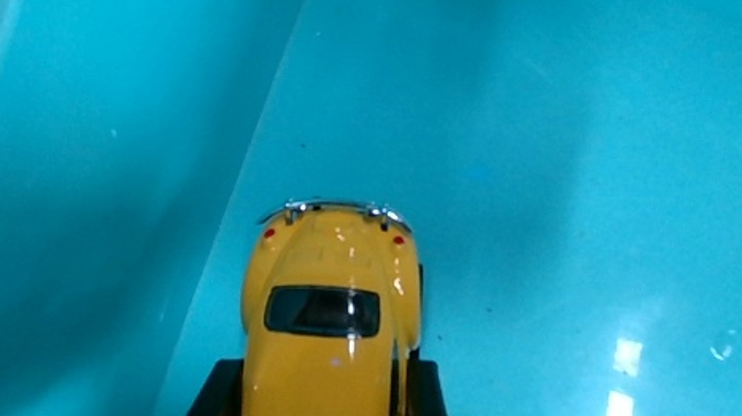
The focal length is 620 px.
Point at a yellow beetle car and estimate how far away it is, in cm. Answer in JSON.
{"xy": [331, 291], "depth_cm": 14.4}
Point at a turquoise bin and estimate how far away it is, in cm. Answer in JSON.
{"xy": [561, 24], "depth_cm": 17.8}
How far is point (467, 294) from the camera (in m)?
0.184
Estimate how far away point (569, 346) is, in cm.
18.0
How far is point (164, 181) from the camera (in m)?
0.157
